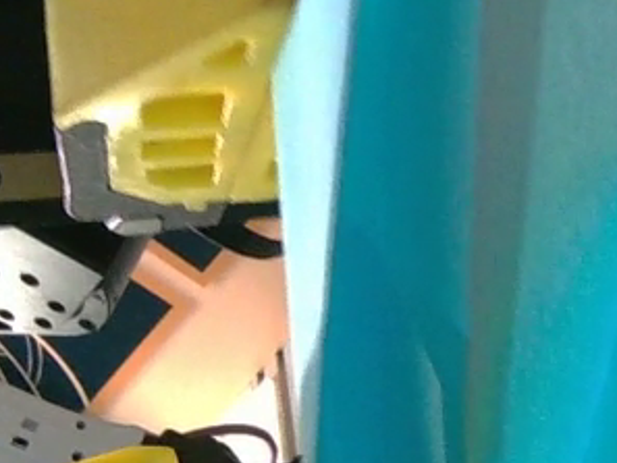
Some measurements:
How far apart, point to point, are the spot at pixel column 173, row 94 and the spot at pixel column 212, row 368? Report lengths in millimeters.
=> I'd say 756 millimeters.
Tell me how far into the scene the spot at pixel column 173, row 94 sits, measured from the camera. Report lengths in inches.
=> I'd estimate 4 inches.
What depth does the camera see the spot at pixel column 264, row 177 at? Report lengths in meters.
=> About 0.13 meters from the camera.
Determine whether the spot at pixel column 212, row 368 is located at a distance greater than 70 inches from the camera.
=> no
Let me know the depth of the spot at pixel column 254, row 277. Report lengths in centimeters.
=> About 81 centimeters.
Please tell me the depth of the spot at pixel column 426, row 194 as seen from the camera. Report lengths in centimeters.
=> Depth: 6 centimeters.
